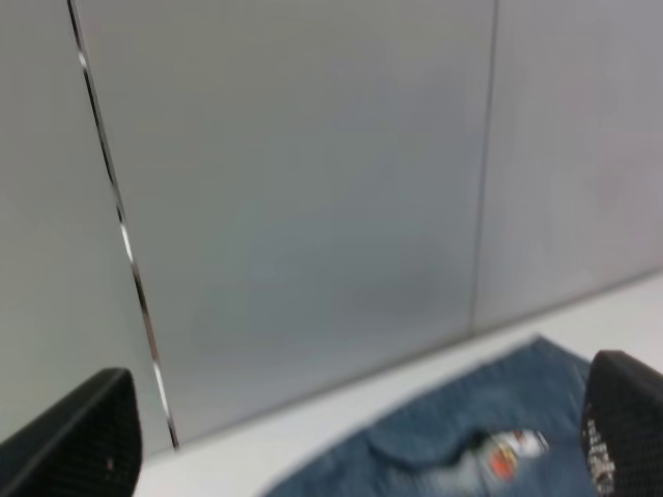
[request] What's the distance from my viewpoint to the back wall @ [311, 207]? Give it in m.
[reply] 0.612 m.
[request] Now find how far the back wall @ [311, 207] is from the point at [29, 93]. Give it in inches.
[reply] I get 10.3 in.
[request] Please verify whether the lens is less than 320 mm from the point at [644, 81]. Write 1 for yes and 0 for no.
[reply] 0
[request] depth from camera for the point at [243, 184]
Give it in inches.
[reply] The point at [243, 184] sits about 22.3 in away.
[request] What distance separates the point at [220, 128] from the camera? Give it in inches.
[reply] Approximately 21.0 in.
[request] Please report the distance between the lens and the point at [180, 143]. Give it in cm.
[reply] 52.4 cm, roughly.
